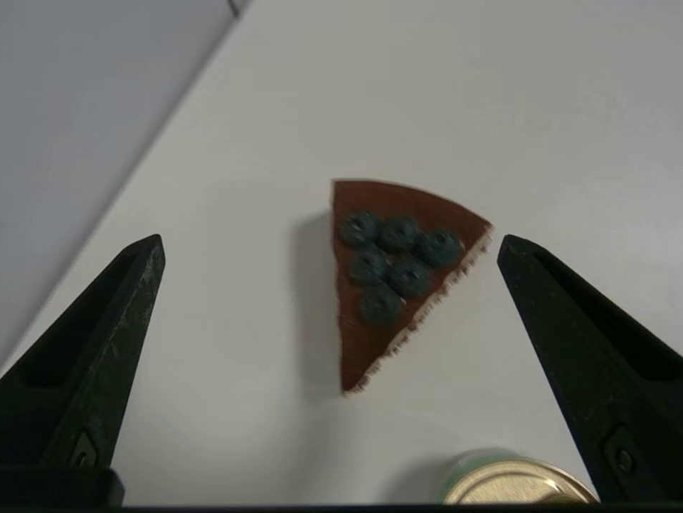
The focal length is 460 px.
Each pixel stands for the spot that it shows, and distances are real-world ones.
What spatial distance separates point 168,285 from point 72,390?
7.83 inches

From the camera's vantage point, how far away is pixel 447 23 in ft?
0.879

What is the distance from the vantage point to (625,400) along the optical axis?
0.268 ft

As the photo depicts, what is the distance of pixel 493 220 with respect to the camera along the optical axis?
0.790ft

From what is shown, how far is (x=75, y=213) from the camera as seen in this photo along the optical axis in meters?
0.251

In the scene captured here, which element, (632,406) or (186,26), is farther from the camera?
(186,26)

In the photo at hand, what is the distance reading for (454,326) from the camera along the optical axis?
0.762 feet

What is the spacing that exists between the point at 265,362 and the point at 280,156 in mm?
117

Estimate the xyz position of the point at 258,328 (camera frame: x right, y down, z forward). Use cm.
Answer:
(-4.5, 3.9, 24.6)

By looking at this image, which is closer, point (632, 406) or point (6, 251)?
point (632, 406)

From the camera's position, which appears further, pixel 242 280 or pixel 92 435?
pixel 242 280

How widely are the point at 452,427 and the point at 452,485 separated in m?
0.041

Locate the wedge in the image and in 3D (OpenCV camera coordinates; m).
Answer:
[390, 277], at (0.019, 0.009, 0.190)

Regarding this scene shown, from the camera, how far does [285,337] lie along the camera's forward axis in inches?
9.55

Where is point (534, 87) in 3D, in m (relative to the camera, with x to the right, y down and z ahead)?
(0.101, -0.089, 0.252)

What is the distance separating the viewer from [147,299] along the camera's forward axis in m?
0.104

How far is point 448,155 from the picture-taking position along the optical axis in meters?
0.251

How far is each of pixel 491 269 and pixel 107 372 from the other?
0.639ft
